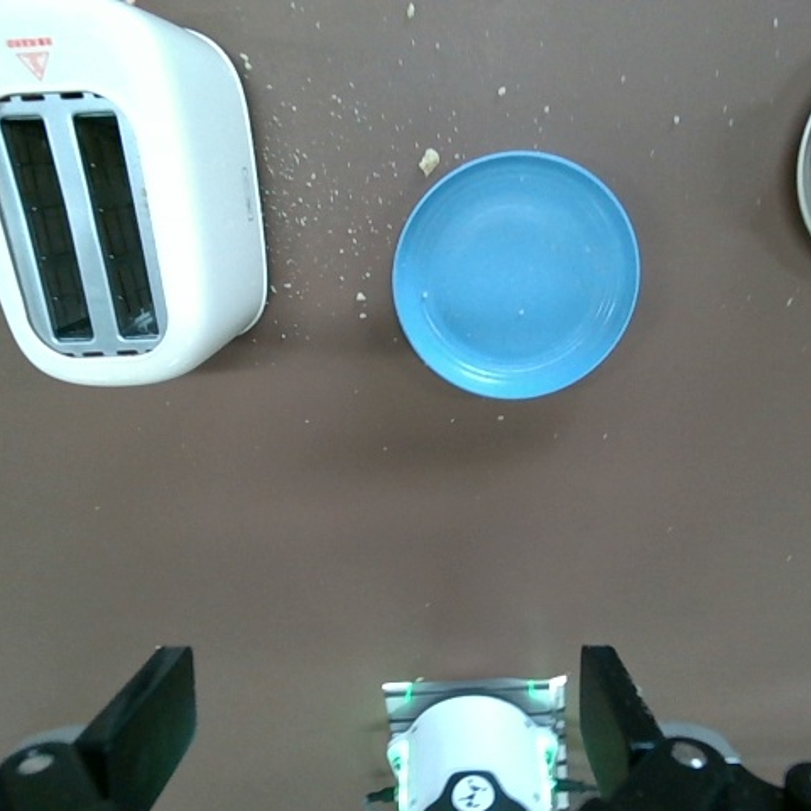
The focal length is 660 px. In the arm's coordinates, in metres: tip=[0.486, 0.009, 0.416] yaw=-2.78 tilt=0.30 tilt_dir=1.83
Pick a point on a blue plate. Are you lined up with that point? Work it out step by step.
Blue plate: pixel (517, 254)
Where the gripper would land: (432, 298)
Offset right in the picture: about 0.071 m
Offset up in the picture: about 0.035 m
Picture right, in the arm's axes = (cos(yaw), sin(yaw)) = (cos(-2.78), sin(-2.78)) = (-0.935, -0.354)
Picture up, in the arm's axes = (-sin(yaw), cos(yaw)) = (0.354, -0.935)
Move = offset right * picture right + offset up * picture up = 0.071 * (-0.935, -0.354) + 0.035 * (0.354, -0.935) = (-0.054, -0.058) m
Target = tip + move = (0.486, 0.009) + (-0.054, -0.058) = (0.432, -0.049) m
Distance to move = sqrt((-0.054)^2 + (-0.058)^2) = 0.079 m
Lined up (within 0.02 m)? 0.079 >= 0.02, so no
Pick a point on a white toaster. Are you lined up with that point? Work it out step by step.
White toaster: pixel (100, 117)
Where the gripper would land: (432, 298)
Offset right in the picture: about -0.182 m
Offset up in the picture: about 0.138 m
Picture right, in the arm's axes = (cos(yaw), sin(yaw)) = (cos(-2.78), sin(-2.78)) = (-0.935, -0.354)
Picture up, in the arm's axes = (-sin(yaw), cos(yaw)) = (0.354, -0.935)
Move = offset right * picture right + offset up * picture up = -0.182 * (-0.935, -0.354) + 0.138 * (0.354, -0.935) = (0.219, -0.065) m
Target = tip + move = (0.486, 0.009) + (0.219, -0.065) = (0.705, -0.056) m
Distance to move = sqrt(0.219^2 + (-0.065)^2) = 0.228 m
Lined up (within 0.02 m)? 0.228 >= 0.02, so no
